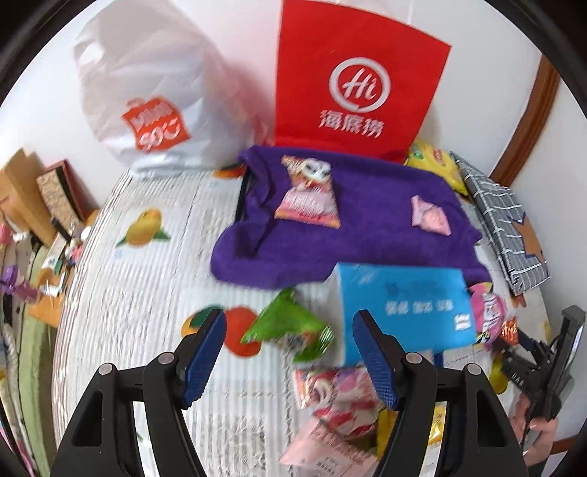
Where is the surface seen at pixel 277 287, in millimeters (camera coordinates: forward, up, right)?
(221, -32, -12)

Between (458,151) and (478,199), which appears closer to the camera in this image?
(478,199)

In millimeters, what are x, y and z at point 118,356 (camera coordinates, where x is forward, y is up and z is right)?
(170, -109, -182)

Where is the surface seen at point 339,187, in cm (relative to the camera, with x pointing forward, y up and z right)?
(32.1, 10.1, 7.4)

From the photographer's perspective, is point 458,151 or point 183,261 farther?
point 458,151

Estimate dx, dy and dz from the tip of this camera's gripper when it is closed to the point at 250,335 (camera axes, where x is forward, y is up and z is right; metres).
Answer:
(0.048, -0.032, -0.033)

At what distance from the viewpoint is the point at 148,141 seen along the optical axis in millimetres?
245

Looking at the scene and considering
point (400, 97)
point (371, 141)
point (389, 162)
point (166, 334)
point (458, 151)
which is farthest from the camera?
point (458, 151)

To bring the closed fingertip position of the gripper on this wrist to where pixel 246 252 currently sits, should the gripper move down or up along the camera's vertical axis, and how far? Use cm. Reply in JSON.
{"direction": "up", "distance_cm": 3.8}

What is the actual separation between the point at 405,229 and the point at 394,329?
0.592 feet

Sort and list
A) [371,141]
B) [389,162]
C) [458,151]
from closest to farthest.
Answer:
[371,141] → [389,162] → [458,151]

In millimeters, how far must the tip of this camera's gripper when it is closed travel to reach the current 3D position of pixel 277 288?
93

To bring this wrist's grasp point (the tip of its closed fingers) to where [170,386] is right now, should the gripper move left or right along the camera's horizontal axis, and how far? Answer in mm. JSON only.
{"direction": "left", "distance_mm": 41}

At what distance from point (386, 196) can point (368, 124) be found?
11.6 centimetres

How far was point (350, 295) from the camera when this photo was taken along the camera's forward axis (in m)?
0.172

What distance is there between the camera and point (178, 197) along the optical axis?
292 millimetres

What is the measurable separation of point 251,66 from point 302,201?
0.899 feet

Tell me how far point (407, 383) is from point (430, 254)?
26.1 centimetres

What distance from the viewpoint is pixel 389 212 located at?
0.304 m

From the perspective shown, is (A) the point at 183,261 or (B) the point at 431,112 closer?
(A) the point at 183,261

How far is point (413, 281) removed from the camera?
0.181m

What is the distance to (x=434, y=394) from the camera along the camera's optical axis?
0.051m

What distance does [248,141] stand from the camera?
0.313 m

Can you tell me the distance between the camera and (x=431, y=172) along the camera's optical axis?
12.97 inches

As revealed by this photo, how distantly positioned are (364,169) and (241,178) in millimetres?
197

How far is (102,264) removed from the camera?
223 mm

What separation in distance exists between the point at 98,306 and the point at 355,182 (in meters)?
0.403
